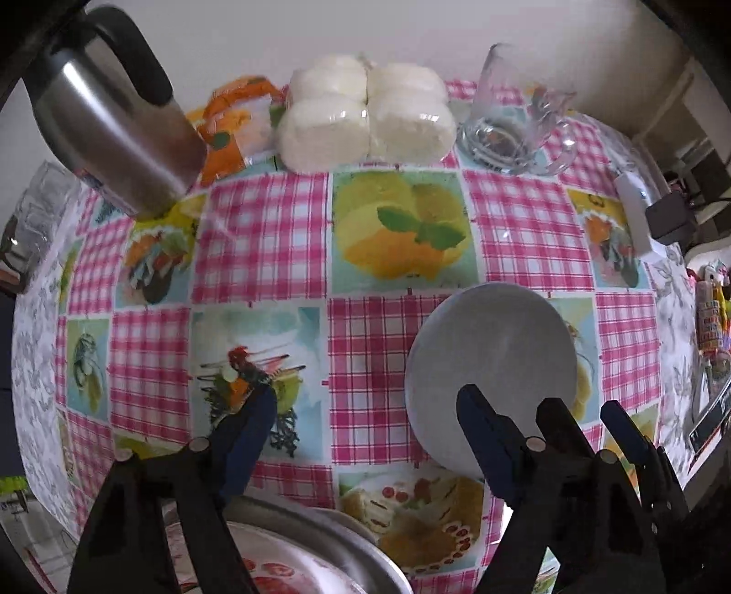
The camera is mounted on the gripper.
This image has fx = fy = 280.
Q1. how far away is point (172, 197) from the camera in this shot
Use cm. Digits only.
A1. 23

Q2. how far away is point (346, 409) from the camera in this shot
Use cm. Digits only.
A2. 19

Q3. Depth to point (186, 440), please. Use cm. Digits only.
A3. 19

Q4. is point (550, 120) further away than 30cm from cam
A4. no

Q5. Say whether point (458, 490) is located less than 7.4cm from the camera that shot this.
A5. no

